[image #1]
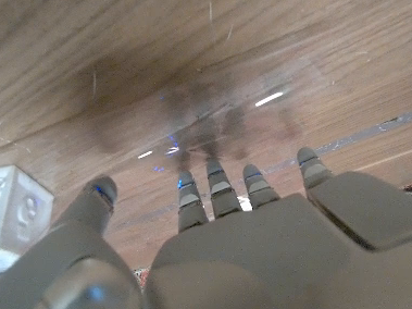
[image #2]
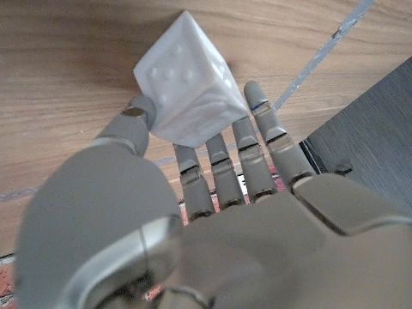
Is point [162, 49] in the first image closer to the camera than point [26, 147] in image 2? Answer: Yes
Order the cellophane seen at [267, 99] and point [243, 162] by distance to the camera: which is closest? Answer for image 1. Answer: The cellophane seen at [267, 99]
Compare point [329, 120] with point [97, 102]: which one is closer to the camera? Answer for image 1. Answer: Point [97, 102]
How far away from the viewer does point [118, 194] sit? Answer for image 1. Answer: 23 cm
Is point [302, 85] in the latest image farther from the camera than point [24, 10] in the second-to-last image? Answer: Yes
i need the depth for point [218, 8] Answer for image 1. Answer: 11 cm
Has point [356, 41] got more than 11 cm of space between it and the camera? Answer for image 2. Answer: Yes
